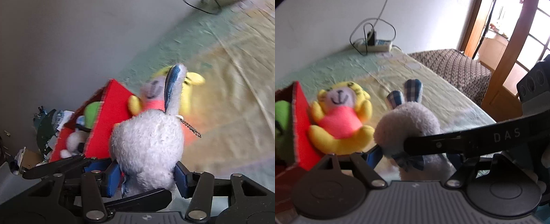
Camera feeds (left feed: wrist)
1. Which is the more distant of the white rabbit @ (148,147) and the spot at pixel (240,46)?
the spot at pixel (240,46)
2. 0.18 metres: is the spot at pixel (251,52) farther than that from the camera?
yes
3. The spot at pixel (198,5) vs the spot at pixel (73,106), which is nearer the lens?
the spot at pixel (198,5)
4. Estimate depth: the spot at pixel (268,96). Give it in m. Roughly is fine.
0.20 metres
